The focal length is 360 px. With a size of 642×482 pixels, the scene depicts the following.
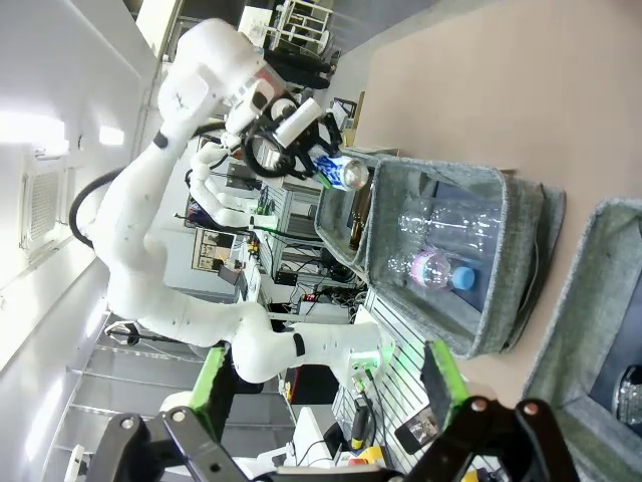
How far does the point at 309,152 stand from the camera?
0.602 metres

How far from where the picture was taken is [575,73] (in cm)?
33.4

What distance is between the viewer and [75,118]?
8.563ft

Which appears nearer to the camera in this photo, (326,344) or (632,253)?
(632,253)

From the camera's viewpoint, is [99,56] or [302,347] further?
[99,56]

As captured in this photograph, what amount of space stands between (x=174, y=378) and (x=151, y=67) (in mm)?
4574

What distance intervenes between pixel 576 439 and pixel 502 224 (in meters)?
0.230

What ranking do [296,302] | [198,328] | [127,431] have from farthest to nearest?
[296,302] → [198,328] → [127,431]

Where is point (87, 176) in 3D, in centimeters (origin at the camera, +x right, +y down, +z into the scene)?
(-243.0, -73.1, 315.8)

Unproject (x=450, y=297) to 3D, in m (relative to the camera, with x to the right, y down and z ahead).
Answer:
(0.196, 0.077, 0.520)

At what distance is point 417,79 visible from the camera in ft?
2.277

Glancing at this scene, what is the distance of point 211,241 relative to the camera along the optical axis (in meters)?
3.279

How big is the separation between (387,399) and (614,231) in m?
0.737

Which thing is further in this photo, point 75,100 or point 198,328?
point 75,100

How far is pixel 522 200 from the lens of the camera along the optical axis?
332mm

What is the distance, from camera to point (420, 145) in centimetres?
67.0

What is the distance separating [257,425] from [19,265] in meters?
2.843

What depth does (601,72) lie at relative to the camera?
11.65 inches

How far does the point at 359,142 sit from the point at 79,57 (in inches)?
116.16

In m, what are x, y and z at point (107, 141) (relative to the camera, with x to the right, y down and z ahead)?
(-2.503, -1.235, 3.591)

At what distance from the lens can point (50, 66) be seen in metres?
1.912

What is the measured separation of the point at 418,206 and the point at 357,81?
304.7 cm

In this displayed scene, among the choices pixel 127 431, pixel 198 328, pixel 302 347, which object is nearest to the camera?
pixel 127 431
